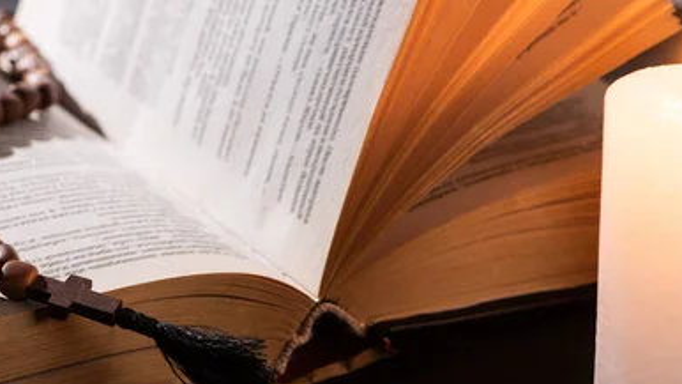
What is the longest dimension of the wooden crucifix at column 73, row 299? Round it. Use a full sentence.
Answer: The true length of the wooden crucifix at column 73, row 299, not its pixel size, is 3 centimetres.
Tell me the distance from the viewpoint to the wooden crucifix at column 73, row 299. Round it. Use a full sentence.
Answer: The distance from the camera to the wooden crucifix at column 73, row 299 is 75 centimetres.
